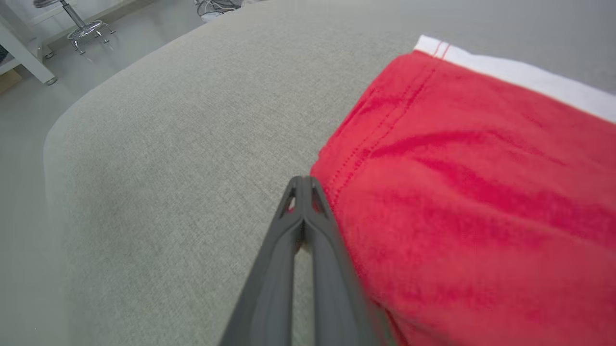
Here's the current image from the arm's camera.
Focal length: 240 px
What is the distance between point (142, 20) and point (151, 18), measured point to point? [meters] 0.095 m.
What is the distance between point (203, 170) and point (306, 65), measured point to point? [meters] 0.152 m.
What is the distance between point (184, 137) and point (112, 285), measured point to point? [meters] 0.125 m.
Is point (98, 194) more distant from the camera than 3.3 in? Yep.
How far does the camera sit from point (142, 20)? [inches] 75.8 in.
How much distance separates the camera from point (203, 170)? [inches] 7.3 in.
